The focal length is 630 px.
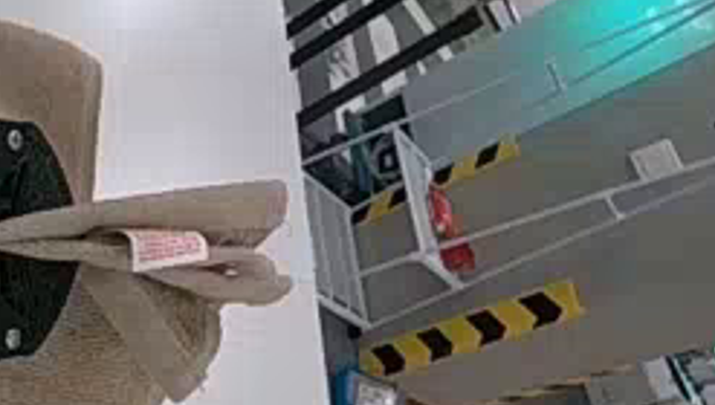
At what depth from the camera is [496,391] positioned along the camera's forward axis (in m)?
2.633

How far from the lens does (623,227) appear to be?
203.6cm

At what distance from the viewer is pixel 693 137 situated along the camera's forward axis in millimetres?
2075

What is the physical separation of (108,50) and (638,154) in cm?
199.9

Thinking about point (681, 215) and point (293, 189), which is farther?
point (681, 215)

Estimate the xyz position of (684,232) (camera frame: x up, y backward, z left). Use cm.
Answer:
(-9.3, -194.6, -94.8)

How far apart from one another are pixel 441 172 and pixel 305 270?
2029mm

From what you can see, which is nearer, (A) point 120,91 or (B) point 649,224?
(A) point 120,91

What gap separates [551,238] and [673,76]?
2.190 feet

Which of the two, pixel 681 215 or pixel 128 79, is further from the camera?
pixel 681 215

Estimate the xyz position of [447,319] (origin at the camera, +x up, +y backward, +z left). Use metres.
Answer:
(-0.409, -2.212, -0.304)

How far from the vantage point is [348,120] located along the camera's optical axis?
2.914m

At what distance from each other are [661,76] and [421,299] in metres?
1.097

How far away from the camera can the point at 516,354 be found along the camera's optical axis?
2.309 m

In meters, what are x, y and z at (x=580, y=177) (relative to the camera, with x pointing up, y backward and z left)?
(0.079, -2.216, -0.740)

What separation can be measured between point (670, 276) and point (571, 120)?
0.660 m

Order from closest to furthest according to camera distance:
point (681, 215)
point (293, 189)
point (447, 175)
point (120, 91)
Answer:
1. point (120, 91)
2. point (293, 189)
3. point (681, 215)
4. point (447, 175)

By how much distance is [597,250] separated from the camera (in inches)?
80.67

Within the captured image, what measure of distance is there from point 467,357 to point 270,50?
182.6cm

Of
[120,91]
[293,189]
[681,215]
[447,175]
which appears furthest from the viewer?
[447,175]

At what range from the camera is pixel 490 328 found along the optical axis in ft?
7.078

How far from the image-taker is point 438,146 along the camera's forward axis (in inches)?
101.58

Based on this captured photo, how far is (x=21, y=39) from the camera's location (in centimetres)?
31.6
